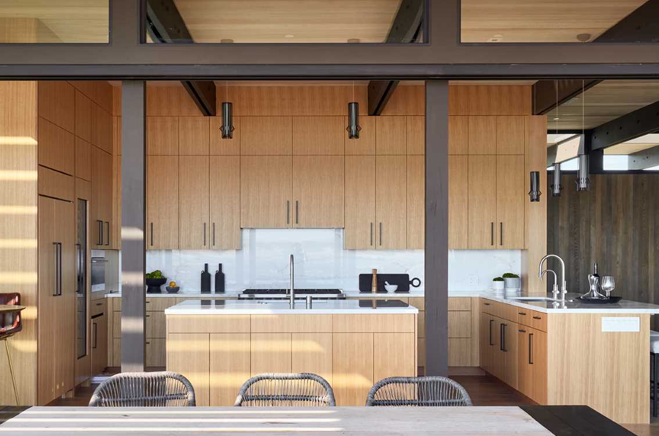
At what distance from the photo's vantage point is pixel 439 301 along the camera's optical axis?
13.3ft

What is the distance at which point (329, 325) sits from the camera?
482 cm

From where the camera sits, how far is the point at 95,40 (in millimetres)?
3875

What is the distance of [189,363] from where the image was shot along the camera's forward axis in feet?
15.4

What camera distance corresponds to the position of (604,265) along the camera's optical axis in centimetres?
1065

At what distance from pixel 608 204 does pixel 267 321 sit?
7626 millimetres

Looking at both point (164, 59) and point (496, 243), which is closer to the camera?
point (164, 59)

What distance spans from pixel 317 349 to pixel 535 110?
4.33 metres

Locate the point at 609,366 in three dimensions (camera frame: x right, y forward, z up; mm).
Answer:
(2229, 5508, -1197)

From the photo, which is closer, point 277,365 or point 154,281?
point 277,365

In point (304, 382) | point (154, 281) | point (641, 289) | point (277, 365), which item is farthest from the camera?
point (641, 289)

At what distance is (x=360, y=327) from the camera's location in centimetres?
485

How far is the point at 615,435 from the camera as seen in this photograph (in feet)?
8.20

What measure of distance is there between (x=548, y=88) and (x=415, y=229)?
2036mm

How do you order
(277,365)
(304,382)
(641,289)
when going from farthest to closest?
(641,289) > (277,365) > (304,382)

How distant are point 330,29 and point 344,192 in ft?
11.8

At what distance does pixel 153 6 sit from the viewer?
4057mm

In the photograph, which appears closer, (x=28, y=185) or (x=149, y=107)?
(x=28, y=185)

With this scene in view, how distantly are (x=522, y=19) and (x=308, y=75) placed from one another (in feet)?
4.60

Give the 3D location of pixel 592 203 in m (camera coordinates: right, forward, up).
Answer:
(4.00, 10.67, 0.21)

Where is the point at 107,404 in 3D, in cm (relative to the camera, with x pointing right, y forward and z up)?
(-103, 299, -86)

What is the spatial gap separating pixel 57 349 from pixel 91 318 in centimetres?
100

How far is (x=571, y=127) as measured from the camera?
9.96m
